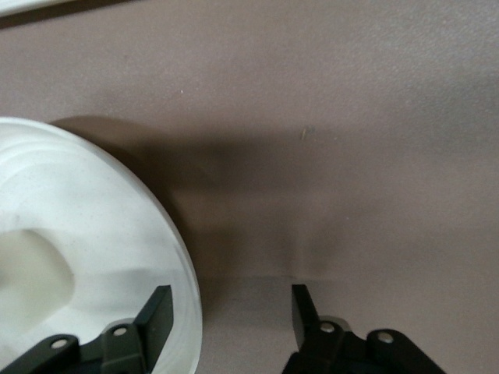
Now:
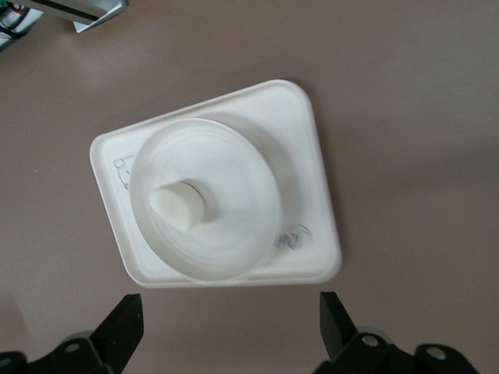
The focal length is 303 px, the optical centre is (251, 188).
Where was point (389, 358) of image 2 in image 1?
on the gripper
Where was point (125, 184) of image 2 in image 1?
out of view
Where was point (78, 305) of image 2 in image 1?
out of view
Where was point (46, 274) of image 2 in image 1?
out of view
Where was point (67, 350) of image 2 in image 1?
on the gripper
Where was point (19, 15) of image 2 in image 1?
out of view
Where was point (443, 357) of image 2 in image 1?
on the gripper
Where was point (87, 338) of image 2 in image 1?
on the gripper
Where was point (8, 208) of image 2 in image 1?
out of view
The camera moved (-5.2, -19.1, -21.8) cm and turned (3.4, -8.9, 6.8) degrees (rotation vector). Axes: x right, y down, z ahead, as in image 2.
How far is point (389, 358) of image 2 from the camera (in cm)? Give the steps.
In image 1: it moves with the camera, so can't triangulate
Depth: about 9.7 cm
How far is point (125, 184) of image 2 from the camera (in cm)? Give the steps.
In image 1: out of view, so can't triangulate
Depth: about 41.4 cm
